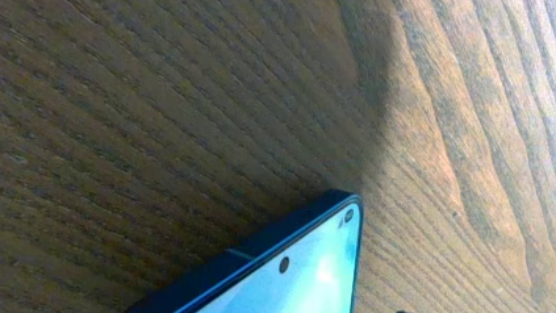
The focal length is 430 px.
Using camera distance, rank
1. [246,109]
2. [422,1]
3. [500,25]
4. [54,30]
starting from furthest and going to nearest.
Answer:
[500,25] > [422,1] > [246,109] > [54,30]

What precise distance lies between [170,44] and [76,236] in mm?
40

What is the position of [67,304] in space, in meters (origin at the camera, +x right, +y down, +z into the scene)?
(-0.041, 0.029, 0.082)

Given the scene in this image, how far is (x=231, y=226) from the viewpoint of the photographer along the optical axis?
3.87 inches

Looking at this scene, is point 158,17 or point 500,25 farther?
point 500,25

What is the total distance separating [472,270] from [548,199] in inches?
2.07

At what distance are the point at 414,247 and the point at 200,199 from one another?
8.1cm

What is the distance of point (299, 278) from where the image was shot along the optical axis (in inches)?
3.58

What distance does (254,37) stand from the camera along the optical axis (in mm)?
90

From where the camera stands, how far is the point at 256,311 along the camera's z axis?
0.081 metres

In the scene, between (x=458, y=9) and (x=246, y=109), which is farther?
(x=458, y=9)

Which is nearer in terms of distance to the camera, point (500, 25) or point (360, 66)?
point (360, 66)

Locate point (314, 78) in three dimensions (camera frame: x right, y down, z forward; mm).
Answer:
(8, -18, 101)

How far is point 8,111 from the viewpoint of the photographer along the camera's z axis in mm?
69

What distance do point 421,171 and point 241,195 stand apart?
0.062 m

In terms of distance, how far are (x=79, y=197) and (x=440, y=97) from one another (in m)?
0.101

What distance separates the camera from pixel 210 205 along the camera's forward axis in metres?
0.094

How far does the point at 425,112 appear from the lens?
0.410 feet

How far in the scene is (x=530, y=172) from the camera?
169mm

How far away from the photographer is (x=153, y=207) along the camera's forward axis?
0.087m

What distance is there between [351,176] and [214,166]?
0.041 metres

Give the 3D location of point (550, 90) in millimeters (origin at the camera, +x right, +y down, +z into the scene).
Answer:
(101, -24, 160)

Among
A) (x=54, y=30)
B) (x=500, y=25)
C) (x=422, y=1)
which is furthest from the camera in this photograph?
(x=500, y=25)
